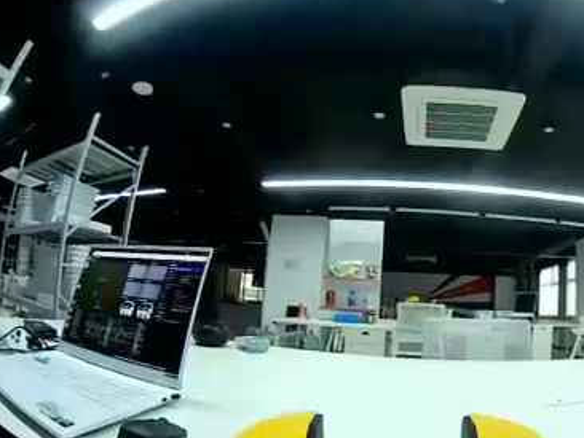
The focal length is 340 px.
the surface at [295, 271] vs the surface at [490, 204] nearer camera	The surface at [490, 204]
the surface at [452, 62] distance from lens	6.7 feet
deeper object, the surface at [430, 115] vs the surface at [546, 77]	The surface at [430, 115]
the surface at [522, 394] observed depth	1.6 feet
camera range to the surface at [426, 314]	9.2 feet
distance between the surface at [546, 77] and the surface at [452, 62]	2.4 feet
